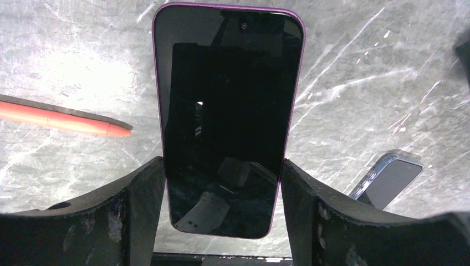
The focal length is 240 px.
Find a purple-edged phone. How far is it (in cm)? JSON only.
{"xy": [227, 105], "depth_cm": 12.4}
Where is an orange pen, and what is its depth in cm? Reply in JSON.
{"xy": [60, 119], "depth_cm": 17.3}
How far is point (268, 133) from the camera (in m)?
0.13
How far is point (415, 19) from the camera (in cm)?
20.5
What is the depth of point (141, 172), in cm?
11.3
